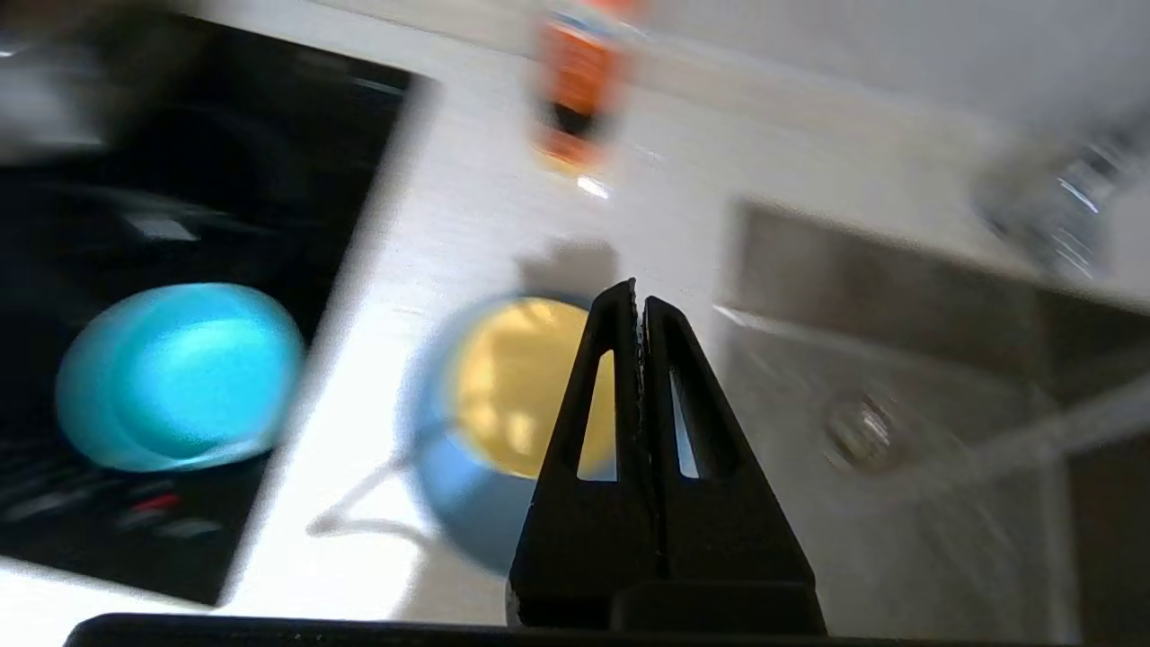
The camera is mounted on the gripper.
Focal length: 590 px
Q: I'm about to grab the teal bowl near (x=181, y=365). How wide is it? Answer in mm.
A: 159 mm
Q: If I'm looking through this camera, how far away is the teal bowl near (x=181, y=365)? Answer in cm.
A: 39.7 cm
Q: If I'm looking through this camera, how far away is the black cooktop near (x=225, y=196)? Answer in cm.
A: 44.5 cm
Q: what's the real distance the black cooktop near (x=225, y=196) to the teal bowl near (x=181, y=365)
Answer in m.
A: 0.136 m
